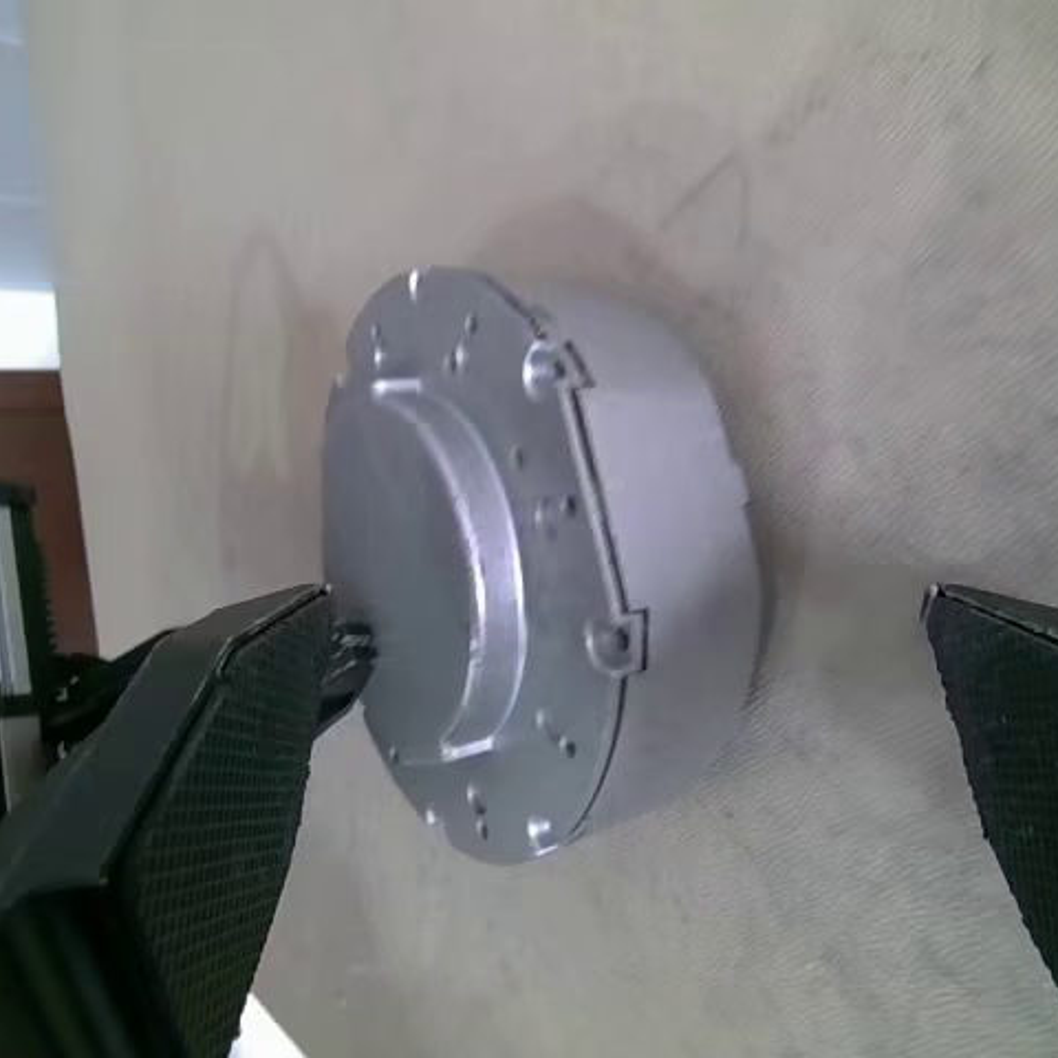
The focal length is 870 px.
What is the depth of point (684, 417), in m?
0.111
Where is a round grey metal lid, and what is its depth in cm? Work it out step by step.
Position in the image: (501, 494)
Opposite edges: (465, 272), (612, 817)
Span in pixels = √((612 − 465)² + (817 − 272)²) = 564 px
True span ≈ 7.3 cm
Depth = focal length × true span / span in pixels = 870 × 7.3 / 564 = 11.3 cm
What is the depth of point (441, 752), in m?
0.126
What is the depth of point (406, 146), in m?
0.190
